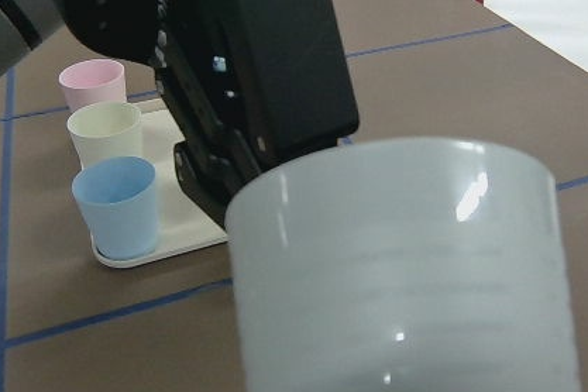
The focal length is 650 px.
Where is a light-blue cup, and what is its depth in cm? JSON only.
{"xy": [114, 191], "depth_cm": 65.1}
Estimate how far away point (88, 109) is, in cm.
72.8
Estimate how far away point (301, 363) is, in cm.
14.7
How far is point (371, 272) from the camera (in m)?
0.144
